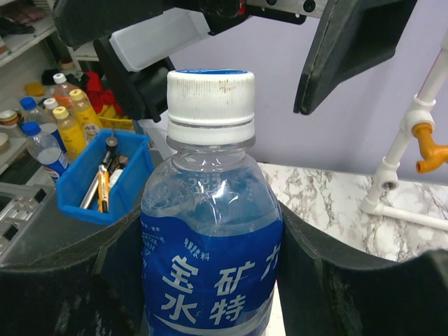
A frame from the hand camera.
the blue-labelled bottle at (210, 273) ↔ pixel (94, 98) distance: 2238 millimeters.
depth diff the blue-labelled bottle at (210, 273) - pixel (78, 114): -628 millimeters.
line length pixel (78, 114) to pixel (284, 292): 762 millimeters.
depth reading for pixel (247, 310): 102 millimeters.
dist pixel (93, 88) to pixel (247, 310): 2233 millimeters.
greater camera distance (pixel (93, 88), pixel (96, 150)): Pixel (93, 88).
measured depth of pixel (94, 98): 2026 millimeters.
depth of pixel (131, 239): 103 millimeters.
